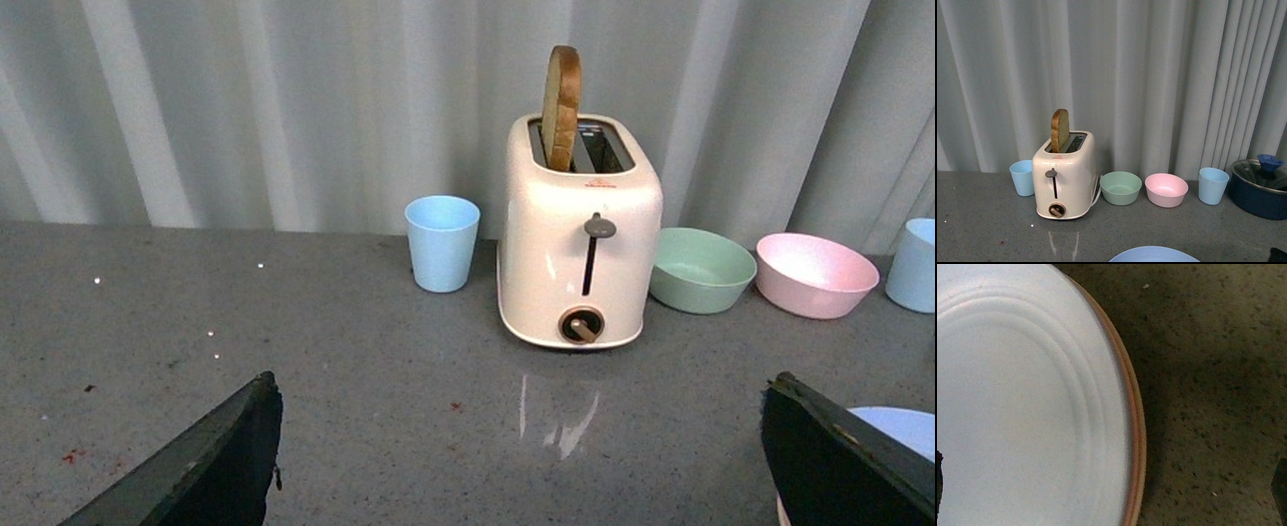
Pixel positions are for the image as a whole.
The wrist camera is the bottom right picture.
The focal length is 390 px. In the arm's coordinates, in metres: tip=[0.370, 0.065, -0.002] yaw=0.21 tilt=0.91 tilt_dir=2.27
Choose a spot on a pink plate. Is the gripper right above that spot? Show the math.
Pink plate: at (1135, 437)
Going straight down, the gripper lands at: (1195, 476)
Offset right in the picture ~ -0.016 m
Offset up in the picture ~ 0.016 m
Picture right, in the arm's axes = (cos(yaw), sin(yaw)) = (cos(0.21), sin(0.21)) = (0.978, 0.208)
Picture up, in the arm's axes = (-sin(yaw), cos(yaw)) = (-0.208, 0.978)
Move = offset right * picture right + offset up * picture up = -0.016 * (0.978, 0.208) + 0.016 * (-0.208, 0.978) = (-0.019, 0.012) m
New position = tip + move = (0.370, 0.065) + (-0.019, 0.012) = (0.351, 0.077) m
Distance to move = sqrt((-0.019)**2 + 0.012**2) = 0.022 m
Lined up (within 0.02 m)? 0.022 >= 0.02, so no
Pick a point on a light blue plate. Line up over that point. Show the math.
Light blue plate: at (978, 447)
Going straight down, the gripper lands at: (1195, 476)
Offset right in the picture ~ -0.115 m
Offset up in the picture ~ 0.015 m
Picture right, in the arm's axes = (cos(yaw), sin(yaw)) = (cos(0.21), sin(0.21)) = (0.978, 0.208)
Picture up, in the arm's axes = (-sin(yaw), cos(yaw)) = (-0.208, 0.978)
Move = offset right * picture right + offset up * picture up = -0.115 * (0.978, 0.208) + 0.015 * (-0.208, 0.978) = (-0.116, -0.009) m
New position = tip + move = (0.370, 0.065) + (-0.116, -0.009) = (0.254, 0.056) m
Distance to move = sqrt((-0.116)**2 + (-0.009)**2) = 0.116 m
Lined up before the move (within 0.02 m)? 0.116 >= 0.02, so no
